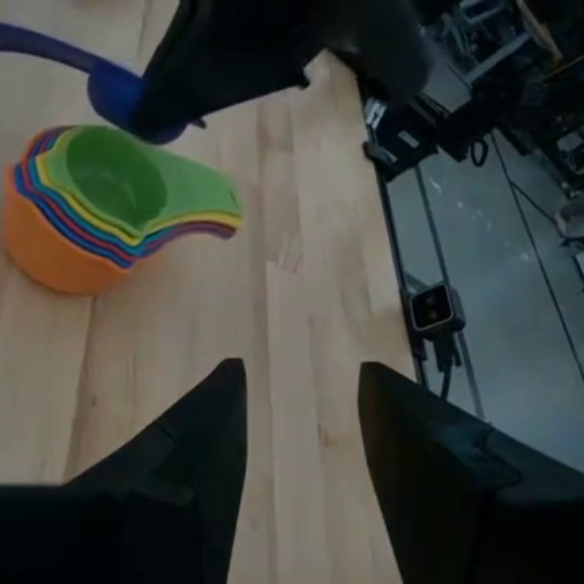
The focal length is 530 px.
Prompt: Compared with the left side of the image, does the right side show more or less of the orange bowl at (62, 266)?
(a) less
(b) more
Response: (a) less

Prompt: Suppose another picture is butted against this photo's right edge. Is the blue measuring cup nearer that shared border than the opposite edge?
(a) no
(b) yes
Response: (a) no

